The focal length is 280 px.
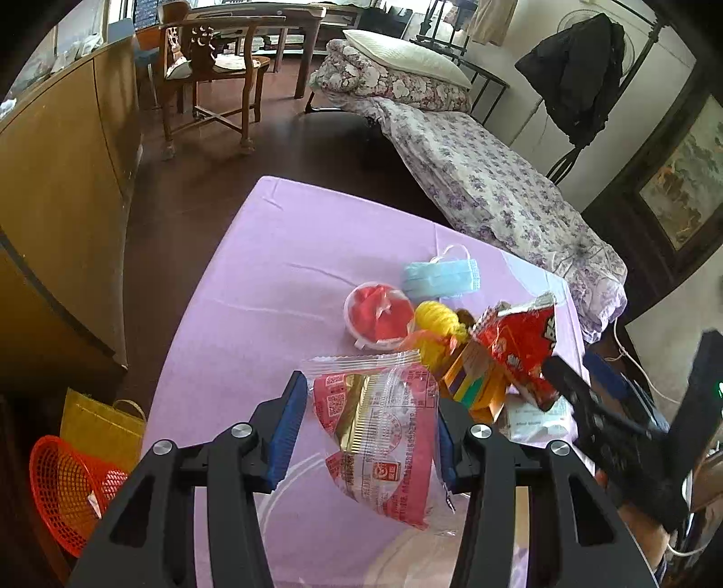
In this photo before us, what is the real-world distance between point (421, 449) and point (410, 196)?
1.209 meters

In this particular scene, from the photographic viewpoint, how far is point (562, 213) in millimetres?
889

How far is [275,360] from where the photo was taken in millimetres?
203

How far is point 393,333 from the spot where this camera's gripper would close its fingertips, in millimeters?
81

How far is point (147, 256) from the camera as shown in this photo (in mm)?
707

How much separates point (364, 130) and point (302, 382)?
1.682m

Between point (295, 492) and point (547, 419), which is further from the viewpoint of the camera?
point (547, 419)

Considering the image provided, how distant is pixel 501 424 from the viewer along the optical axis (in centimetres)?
21.3

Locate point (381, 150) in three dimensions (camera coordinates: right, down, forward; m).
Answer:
(0.096, -0.814, 1.273)

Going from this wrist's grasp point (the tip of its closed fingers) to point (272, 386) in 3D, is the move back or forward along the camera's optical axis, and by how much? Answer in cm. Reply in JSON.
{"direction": "forward", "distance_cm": 6.2}

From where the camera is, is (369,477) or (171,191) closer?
(369,477)

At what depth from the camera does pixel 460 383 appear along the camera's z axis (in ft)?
0.701

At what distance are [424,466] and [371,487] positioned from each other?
22mm

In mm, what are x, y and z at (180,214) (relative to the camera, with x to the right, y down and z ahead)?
(-668, -343, 815)

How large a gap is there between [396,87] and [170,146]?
1.070 m

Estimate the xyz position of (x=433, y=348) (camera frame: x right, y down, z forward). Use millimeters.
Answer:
(54, 31, 209)

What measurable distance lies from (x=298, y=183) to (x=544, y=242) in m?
0.716

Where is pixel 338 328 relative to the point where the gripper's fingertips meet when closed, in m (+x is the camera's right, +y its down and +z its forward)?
(-0.020, -0.018, 0.099)

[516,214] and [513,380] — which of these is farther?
[516,214]

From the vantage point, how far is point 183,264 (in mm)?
732

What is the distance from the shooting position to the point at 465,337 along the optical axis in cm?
20.8

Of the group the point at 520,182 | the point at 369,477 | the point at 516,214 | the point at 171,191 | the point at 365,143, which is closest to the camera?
the point at 369,477

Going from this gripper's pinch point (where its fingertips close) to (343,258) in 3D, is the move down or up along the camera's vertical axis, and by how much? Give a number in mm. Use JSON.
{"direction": "up", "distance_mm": 83}

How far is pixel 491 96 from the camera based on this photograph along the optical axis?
4.207ft

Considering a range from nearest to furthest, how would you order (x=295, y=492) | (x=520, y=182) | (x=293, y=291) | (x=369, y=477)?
(x=369, y=477), (x=295, y=492), (x=293, y=291), (x=520, y=182)

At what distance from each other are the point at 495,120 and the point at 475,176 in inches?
44.14

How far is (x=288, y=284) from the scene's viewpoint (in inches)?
9.34
